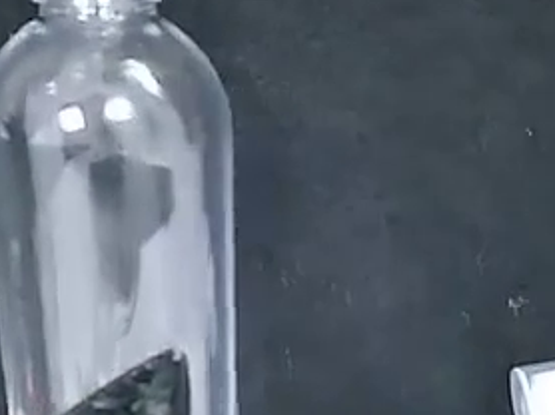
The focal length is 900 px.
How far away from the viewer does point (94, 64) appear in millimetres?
140

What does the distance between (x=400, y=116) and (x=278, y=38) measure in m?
0.028

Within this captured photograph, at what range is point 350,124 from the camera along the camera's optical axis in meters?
0.177

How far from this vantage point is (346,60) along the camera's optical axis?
0.173 meters

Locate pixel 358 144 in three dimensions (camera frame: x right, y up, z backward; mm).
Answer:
(16, 12, -178)

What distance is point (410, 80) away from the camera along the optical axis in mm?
175

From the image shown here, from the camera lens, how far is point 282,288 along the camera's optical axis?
185 millimetres

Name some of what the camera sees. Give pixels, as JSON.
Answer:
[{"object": "clear uncapped bottle", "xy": [108, 256]}]

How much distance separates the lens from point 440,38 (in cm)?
17.3

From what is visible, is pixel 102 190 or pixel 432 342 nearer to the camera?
pixel 102 190

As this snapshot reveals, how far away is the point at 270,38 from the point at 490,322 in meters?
0.074

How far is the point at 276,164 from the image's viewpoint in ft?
0.584

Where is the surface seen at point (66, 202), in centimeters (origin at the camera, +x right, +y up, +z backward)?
(-3.3, 0.1, -14.3)

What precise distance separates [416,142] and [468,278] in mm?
31

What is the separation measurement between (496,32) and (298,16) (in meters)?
0.037

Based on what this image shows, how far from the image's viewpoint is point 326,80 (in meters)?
0.174
